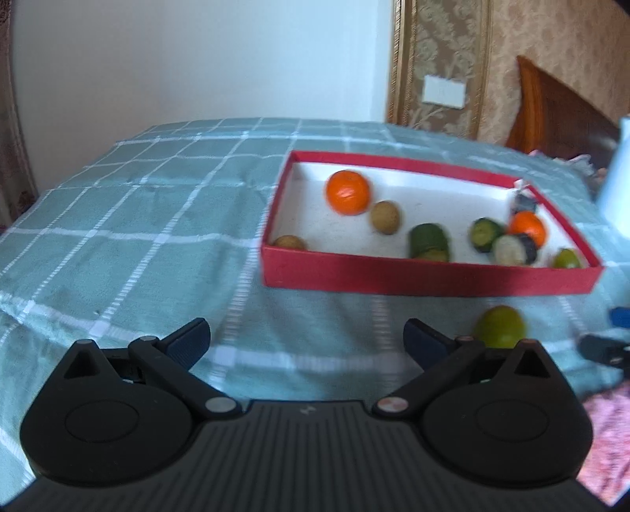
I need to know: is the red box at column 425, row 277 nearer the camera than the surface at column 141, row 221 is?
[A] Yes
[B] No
A
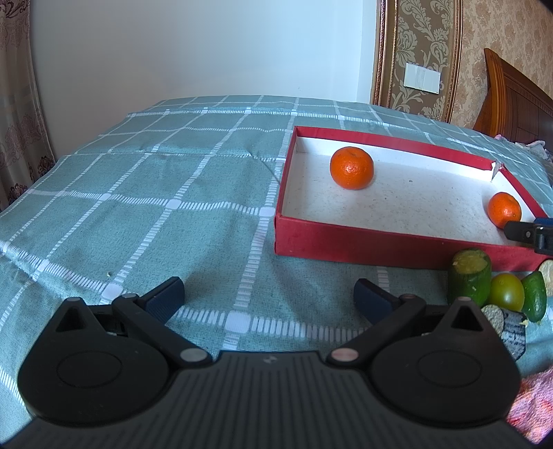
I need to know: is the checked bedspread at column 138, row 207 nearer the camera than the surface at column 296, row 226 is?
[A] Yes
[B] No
B
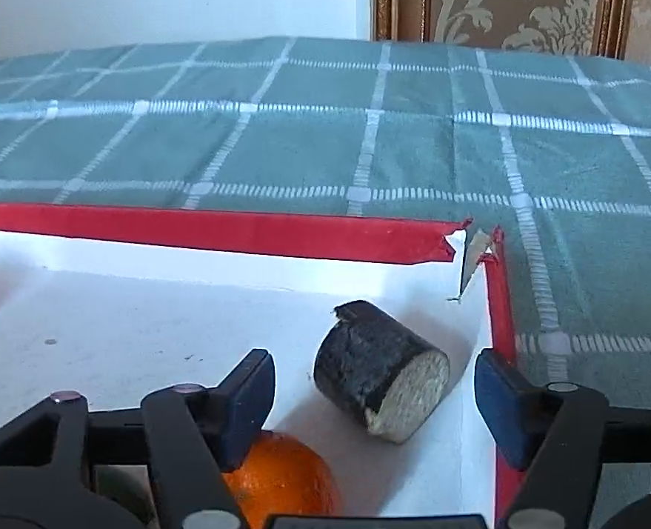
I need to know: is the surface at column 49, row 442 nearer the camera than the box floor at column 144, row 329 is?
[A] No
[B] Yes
B
